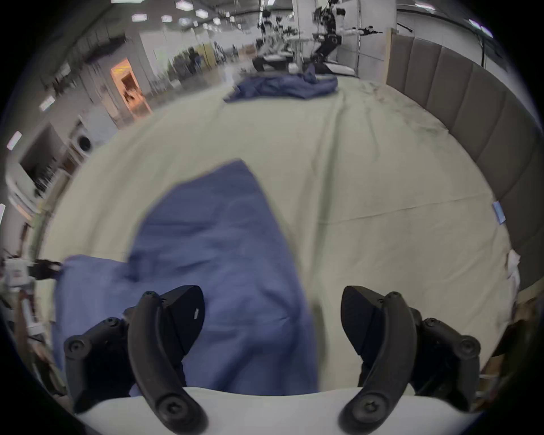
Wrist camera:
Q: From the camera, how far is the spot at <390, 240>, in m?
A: 0.149 m
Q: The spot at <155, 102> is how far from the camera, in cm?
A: 294.5 cm
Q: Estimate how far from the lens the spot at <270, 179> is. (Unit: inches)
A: 8.1 in
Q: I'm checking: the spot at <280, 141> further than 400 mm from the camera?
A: no
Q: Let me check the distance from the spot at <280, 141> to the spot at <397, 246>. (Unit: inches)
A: 9.1 in
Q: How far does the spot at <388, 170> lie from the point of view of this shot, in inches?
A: 7.9 in
